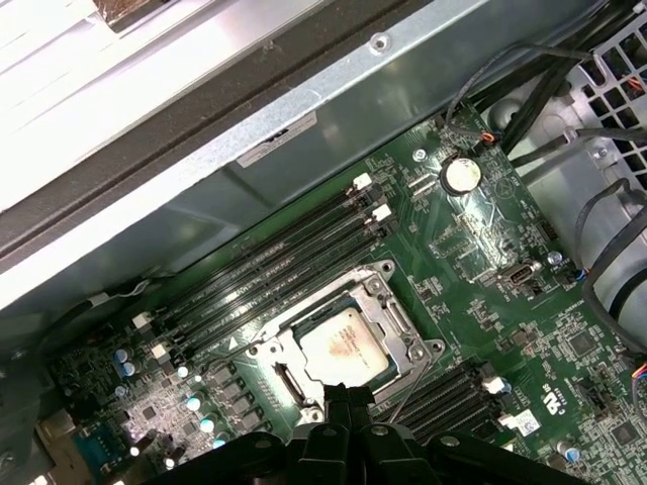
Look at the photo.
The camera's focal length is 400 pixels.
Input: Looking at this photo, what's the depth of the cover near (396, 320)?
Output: about 0.23 m
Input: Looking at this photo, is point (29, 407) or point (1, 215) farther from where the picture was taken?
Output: point (29, 407)
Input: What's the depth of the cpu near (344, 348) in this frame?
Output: about 0.23 m
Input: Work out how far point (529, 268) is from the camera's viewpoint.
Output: about 0.22 m
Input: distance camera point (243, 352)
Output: about 0.24 m
